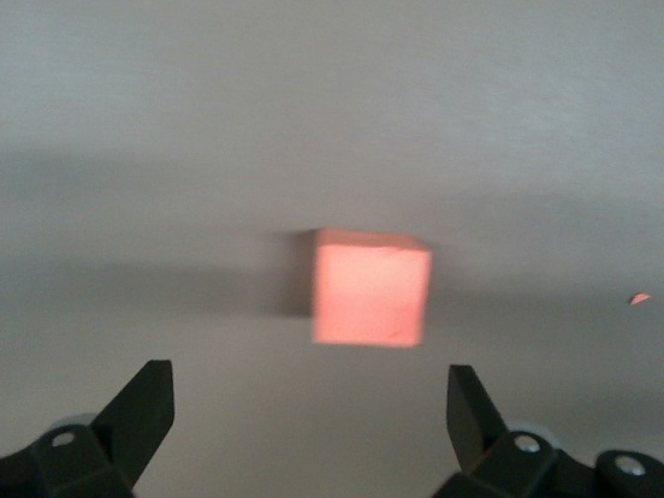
If a scanner read the photo column by column starting from the left, which would it reach first: the small orange crumb at [638, 300] or the orange block at [372, 290]? Answer: The orange block
If the camera were rotated 180 degrees about its viewing axis, would the small orange crumb at [638, 300] appear to the left of the gripper? Answer: Yes
